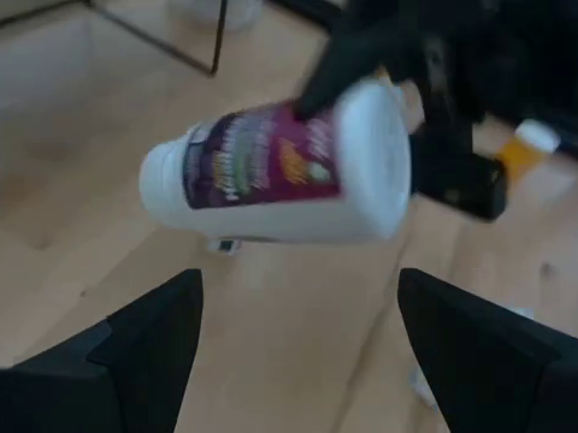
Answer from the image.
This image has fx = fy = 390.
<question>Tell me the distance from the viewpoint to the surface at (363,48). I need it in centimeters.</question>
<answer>about 15.3 centimetres</answer>
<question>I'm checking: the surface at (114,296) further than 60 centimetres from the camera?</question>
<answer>nope</answer>
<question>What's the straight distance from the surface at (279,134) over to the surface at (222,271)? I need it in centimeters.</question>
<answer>about 17.5 centimetres</answer>
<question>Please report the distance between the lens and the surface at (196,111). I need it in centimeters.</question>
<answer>about 41.8 centimetres</answer>
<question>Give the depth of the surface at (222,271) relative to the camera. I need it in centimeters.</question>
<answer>about 30.6 centimetres</answer>
